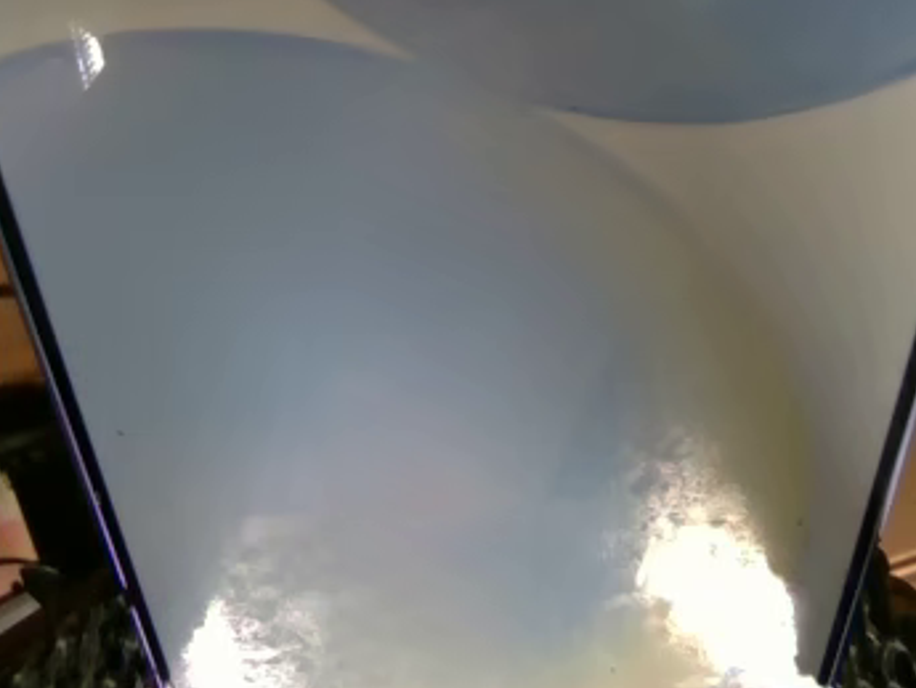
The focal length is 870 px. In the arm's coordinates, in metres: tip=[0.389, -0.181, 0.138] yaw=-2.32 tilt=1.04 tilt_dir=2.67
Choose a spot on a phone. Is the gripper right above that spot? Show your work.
Phone: at (479, 118)
Where the gripper would land: (506, 609)
Gap right in the picture ≈ 0.016 m (measured in the arm's xy plane; from this camera angle, the point appears left of the landing spot)
Gap up in the picture ≈ 0.040 m
Picture right, in the arm's axes = (cos(yaw), sin(yaw)) = (cos(-2.32), sin(-2.32)) = (-0.681, -0.732)
Picture up, in the arm's axes = (-sin(yaw), cos(yaw)) = (0.732, -0.681)
Move = gap right × picture right + gap up × picture up = 0.016 × (-0.681, -0.732) + 0.040 × (0.732, -0.681) = (0.018, -0.039) m
Target = tip + move = (0.389, -0.181) + (0.018, -0.039) = (0.407, -0.220) m
Length of the move = √(0.018² + (-0.039)²) = 0.043 m
Lined up (within 0.02 m)? 0.043 ≥ 0.02, so no
